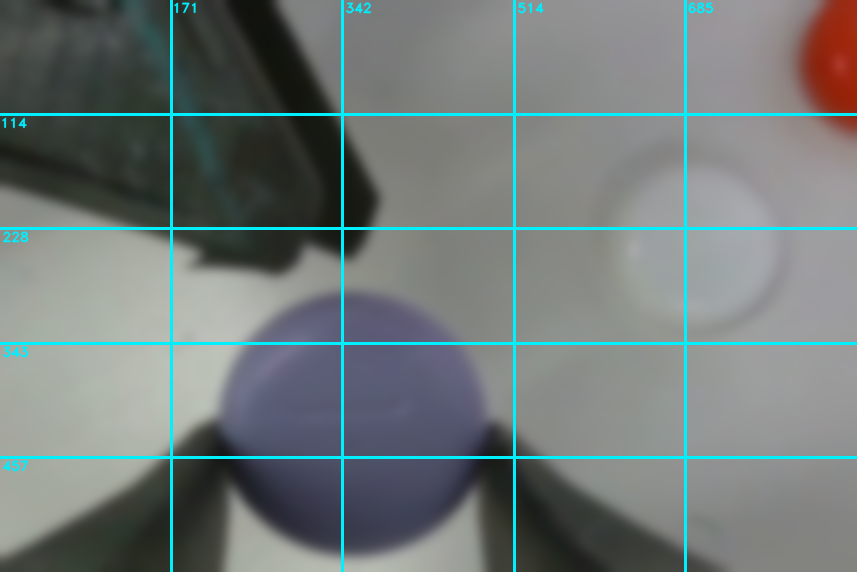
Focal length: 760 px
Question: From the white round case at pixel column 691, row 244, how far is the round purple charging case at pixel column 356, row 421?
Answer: About 13.5 cm

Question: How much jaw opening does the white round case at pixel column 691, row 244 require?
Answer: About 4.7 cm

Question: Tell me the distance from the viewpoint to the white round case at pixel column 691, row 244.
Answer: About 21.6 cm

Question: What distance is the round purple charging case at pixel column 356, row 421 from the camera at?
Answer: About 12.9 cm

